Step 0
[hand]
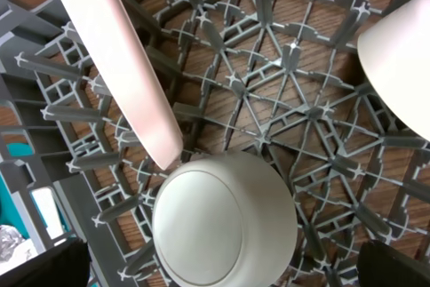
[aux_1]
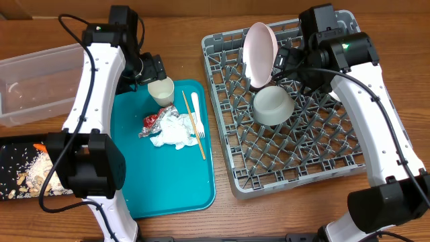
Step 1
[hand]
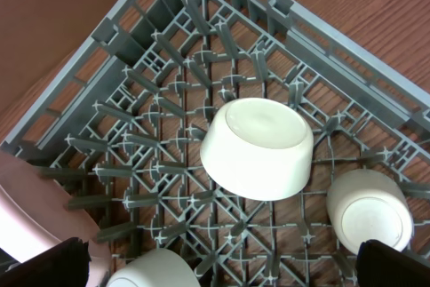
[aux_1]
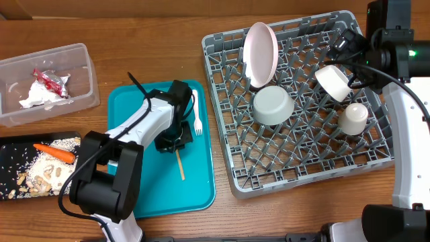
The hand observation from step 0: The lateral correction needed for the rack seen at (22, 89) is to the left.
